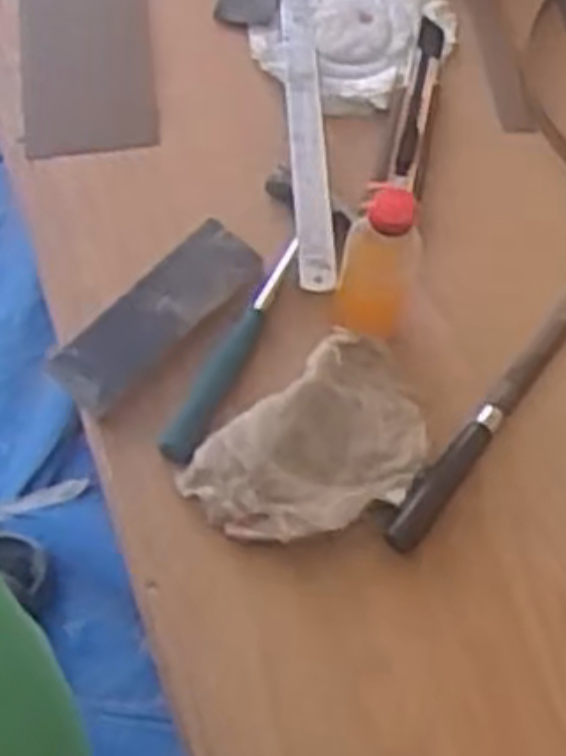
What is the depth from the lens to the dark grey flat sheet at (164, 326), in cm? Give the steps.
Edges: (67, 394), (242, 240)
True size across the view ≈ 17.4 cm
Size in pixels = √((242 - 67)² + (394 - 240)²) = 233 px
Focal length ≈ 1250 px
Depth = focal length × true size / size in pixels = 1250 × 17.4 / 233 = 93.3 cm
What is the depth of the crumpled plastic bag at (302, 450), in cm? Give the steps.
Edges: (211, 525), (395, 366)
True size across the view ≈ 17.2 cm
Size in pixels = √((395 - 211)² + (525 - 366)²) = 243 px
Depth = focal length × true size / size in pixels = 1250 × 17.2 / 243 = 88.5 cm
